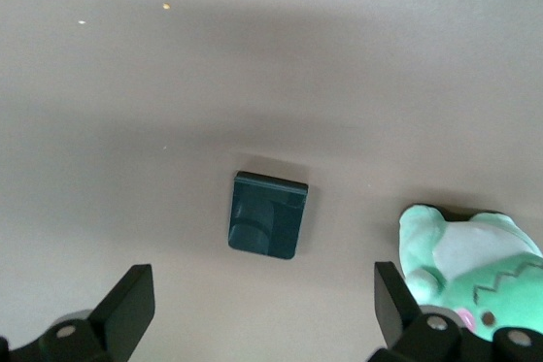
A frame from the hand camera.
[request] Lining up with the plush at x=486, y=272 — what's the left/right and up/down move for the gripper?
[reply] Right 0.137 m, down 0.037 m
[request] Would the gripper still be short of the phone at x=267, y=214 after advancing 0.09 m in the direction it points? Reply YES or NO.
[reply] YES
[request] how much further does the gripper need to advance to be level with the plush at x=486, y=272
[reply] ~0.068 m
[request] Tell me if the tool tip is pointed at the phone at x=267, y=214 with no more than 0.02 m of miss. Reply YES or NO.
[reply] NO
